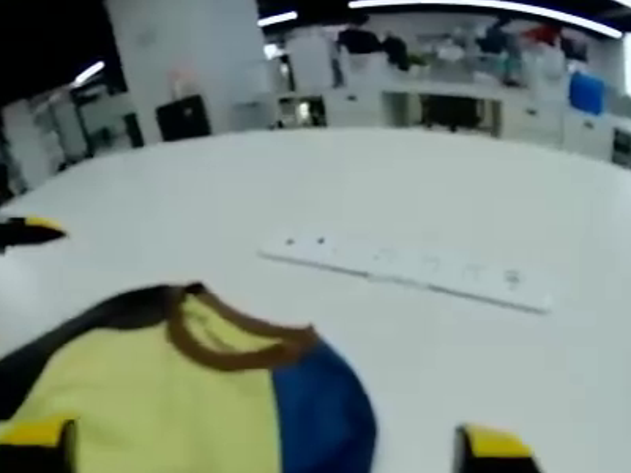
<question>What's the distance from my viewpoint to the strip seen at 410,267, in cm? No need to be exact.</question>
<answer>Roughly 31 cm from the viewpoint.</answer>
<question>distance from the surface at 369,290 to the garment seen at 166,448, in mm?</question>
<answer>About 204 mm, straight-line.</answer>
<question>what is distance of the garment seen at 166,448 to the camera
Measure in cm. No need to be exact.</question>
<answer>Around 16 cm.</answer>
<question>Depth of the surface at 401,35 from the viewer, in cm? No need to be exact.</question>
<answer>It's roughly 497 cm from the lens.</answer>
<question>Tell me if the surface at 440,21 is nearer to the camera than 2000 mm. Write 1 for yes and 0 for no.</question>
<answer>0</answer>
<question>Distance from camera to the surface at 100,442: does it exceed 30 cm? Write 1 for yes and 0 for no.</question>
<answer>0</answer>
